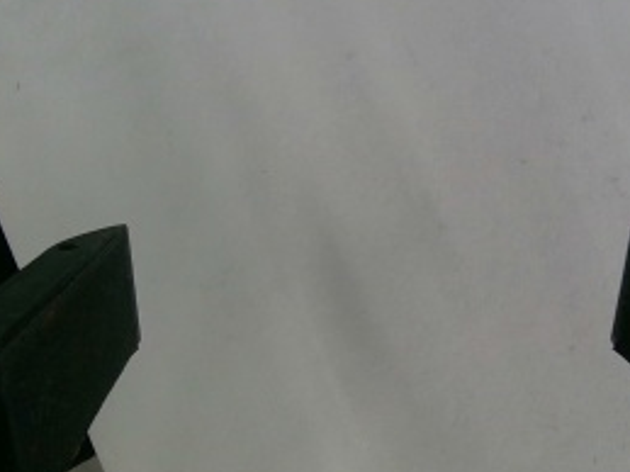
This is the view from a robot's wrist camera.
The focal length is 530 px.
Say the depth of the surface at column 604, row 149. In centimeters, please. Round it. 17
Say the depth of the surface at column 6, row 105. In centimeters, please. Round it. 19
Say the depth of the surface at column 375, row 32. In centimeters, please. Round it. 18
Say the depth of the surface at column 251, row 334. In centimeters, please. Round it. 18
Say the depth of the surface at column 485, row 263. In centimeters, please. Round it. 18
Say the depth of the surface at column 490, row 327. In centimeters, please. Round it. 18
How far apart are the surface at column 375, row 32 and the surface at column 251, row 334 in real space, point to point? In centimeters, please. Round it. 11
